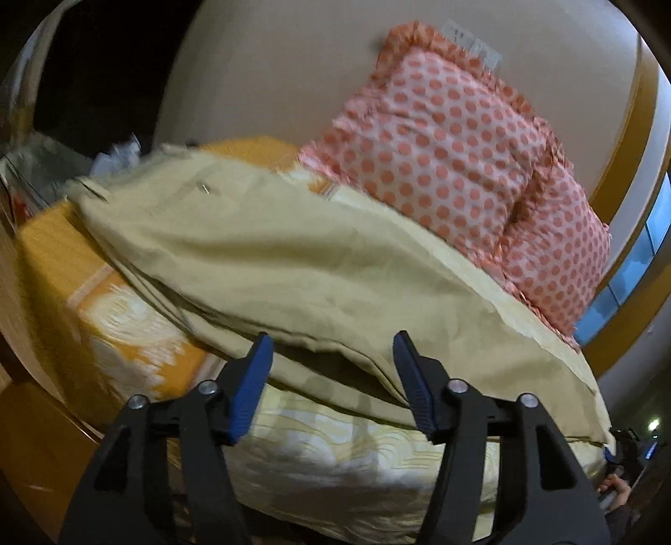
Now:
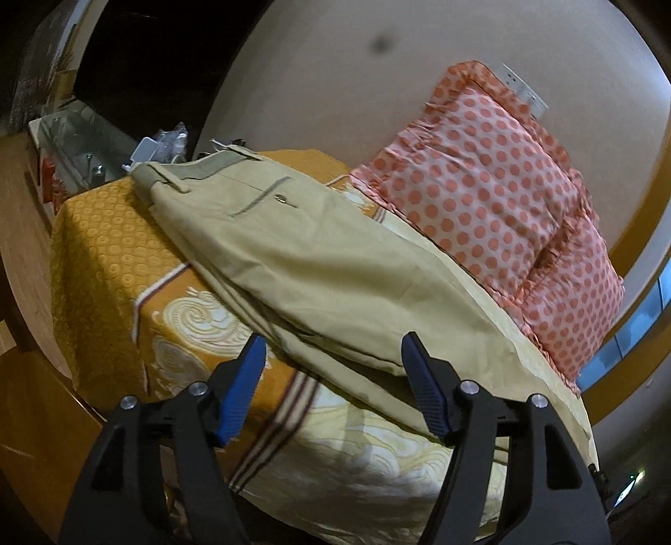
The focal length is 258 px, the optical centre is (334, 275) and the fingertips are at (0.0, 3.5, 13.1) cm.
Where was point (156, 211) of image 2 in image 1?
[86, 221]
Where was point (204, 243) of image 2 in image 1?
[118, 242]
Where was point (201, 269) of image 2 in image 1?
[121, 267]
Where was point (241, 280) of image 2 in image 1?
[150, 271]
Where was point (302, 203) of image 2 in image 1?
[224, 186]
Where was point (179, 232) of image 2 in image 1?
[102, 236]
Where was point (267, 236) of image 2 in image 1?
[177, 224]
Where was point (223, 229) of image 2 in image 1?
[135, 225]
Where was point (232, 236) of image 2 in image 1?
[142, 230]
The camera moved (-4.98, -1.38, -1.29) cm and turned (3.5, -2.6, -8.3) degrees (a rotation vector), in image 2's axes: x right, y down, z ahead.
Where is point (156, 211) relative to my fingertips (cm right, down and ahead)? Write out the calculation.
In image 1: (86, 221)
Lens distortion: too large to triangulate
Estimated depth ≈ 15.3 cm
Right of the camera ≈ -13.1 cm
Down from the camera ≈ -4.8 cm
From the fingertips = (right, down, depth) - fingertips = (-13.1, -4.8, 15.3) - (0.0, 3.5, 13.1) = (-13.1, -8.3, 2.2) cm
Between the fingers? no
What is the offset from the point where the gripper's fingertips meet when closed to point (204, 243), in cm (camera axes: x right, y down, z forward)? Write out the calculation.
In image 1: (118, 242)
Lens distortion: too large to triangulate
Estimated depth ≈ 14.8 cm
Right of the camera ≈ -8.3 cm
Down from the camera ≈ -2.0 cm
From the fingertips = (right, down, depth) - fingertips = (-8.3, -2.0, 14.8) - (0.0, 3.5, 13.1) = (-8.3, -5.5, 1.7) cm
Between the fingers? no
